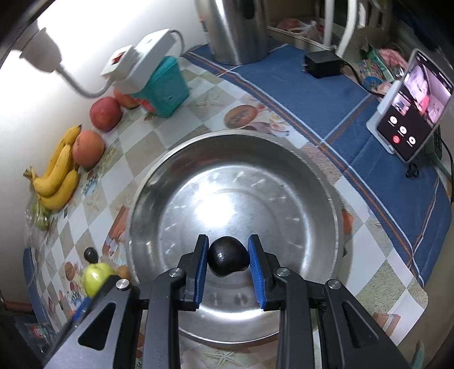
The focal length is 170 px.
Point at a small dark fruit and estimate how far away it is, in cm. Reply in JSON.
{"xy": [227, 260], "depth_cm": 10.6}
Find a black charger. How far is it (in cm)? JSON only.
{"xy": [322, 64], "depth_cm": 20.3}
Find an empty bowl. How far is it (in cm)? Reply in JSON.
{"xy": [227, 184], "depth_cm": 20.7}
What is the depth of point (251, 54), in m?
0.26
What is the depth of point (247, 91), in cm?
24.5
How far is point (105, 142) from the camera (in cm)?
29.1
